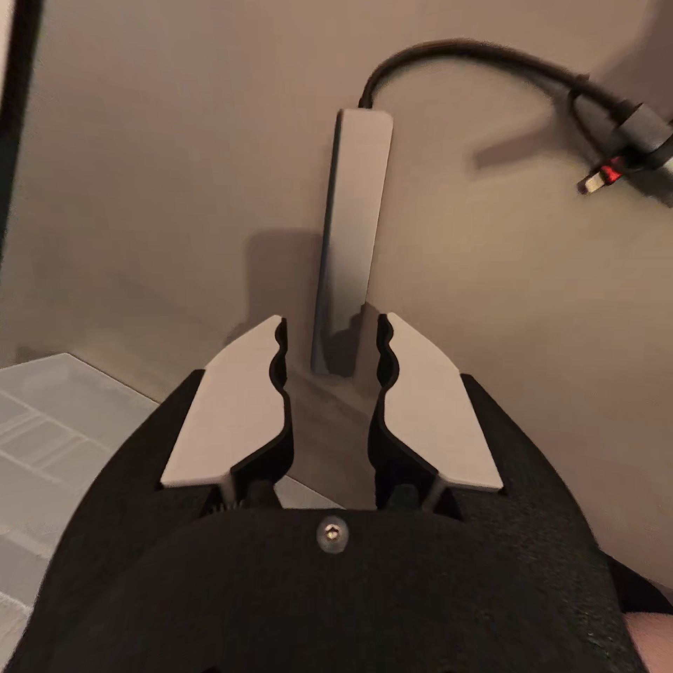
Operator: How far back from the lens is pixel column 39, row 63?
Robot: 15.1 centimetres.
Operator: So how far away from us is pixel column 42, row 76 in this picture?
Robot: 15.3 centimetres.
Operator: How far into the scene is pixel column 152, row 188, counting from the camera?
Robot: 16.4 centimetres.
